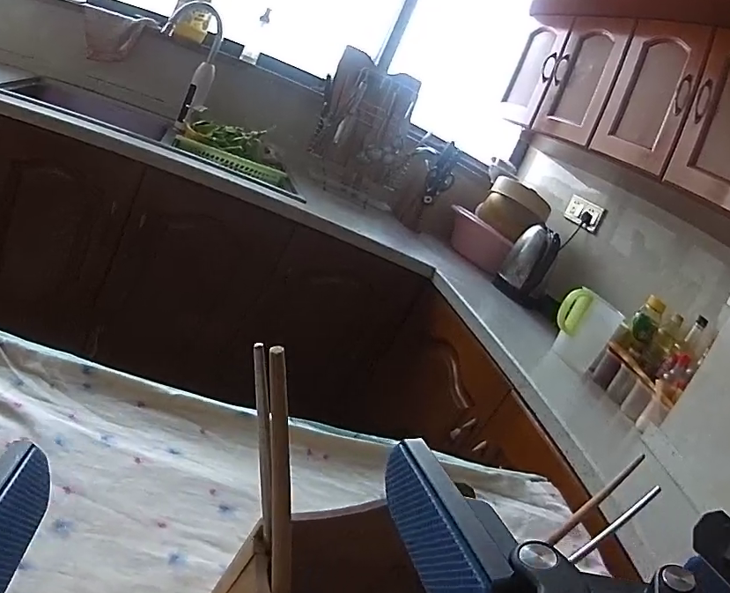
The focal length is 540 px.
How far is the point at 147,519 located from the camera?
33.1cm

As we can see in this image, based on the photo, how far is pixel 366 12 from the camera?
5.688ft

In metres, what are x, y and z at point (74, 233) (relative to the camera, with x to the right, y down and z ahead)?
(-0.636, -0.144, 1.076)

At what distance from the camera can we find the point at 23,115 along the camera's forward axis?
929mm

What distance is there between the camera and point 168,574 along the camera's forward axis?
0.986 feet

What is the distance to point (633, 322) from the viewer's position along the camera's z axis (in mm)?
1278

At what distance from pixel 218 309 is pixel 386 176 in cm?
67.3

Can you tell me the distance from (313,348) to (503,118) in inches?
41.11

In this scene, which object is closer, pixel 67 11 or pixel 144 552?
pixel 144 552

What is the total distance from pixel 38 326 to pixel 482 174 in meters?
1.45

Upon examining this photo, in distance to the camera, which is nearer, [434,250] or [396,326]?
[396,326]

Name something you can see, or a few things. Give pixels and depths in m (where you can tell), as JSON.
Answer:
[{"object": "sink", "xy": [99, 105]}, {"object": "grey counter", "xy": [380, 246], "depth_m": 1.274}, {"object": "flowered tablecloth", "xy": [81, 457], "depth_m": 0.342}]

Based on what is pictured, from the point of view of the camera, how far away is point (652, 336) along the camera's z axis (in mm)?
1248

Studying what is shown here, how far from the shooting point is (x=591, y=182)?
66.80 inches

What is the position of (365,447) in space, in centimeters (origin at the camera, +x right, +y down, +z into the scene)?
(0.5, 15.0, 53.5)

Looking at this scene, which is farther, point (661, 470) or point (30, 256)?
point (30, 256)

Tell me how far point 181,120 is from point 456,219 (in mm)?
904

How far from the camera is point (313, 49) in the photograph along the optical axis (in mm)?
1728
